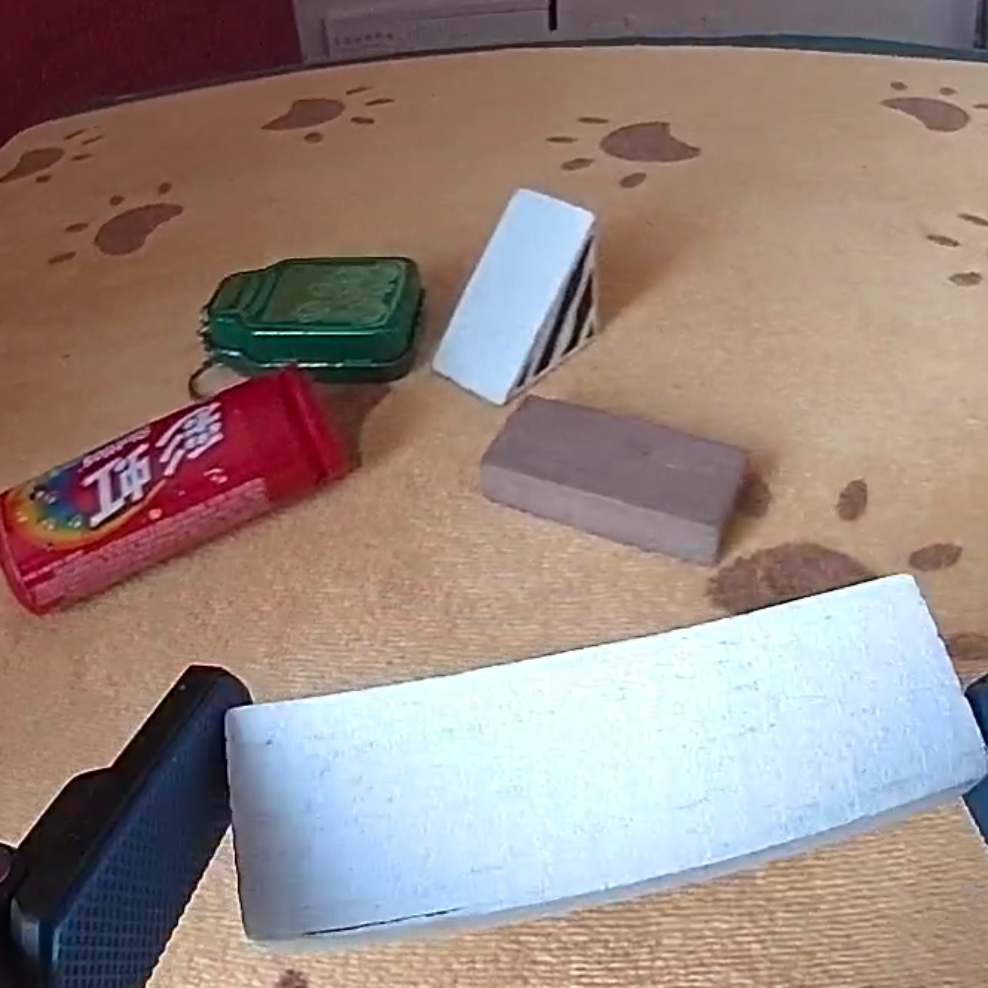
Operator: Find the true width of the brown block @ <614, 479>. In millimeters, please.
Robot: around 31 millimeters
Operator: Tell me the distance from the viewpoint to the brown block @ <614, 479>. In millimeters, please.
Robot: around 210 millimeters
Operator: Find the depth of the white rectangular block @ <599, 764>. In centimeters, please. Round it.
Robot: around 10 centimeters
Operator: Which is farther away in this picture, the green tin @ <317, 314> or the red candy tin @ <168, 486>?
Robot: the green tin
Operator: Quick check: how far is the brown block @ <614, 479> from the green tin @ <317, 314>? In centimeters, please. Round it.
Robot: around 10 centimeters
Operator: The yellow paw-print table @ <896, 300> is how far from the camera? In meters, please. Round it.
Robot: around 0.28 meters
